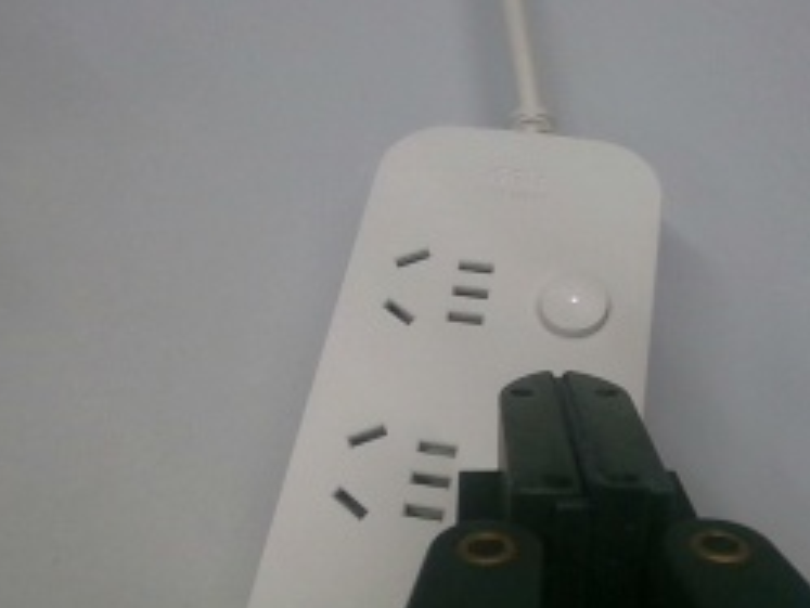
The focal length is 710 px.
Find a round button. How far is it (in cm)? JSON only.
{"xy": [574, 300], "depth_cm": 14.7}
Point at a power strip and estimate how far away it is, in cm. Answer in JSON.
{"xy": [499, 284], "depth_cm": 15.1}
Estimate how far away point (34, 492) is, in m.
0.169
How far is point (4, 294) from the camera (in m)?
0.193
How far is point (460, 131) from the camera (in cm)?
16.8
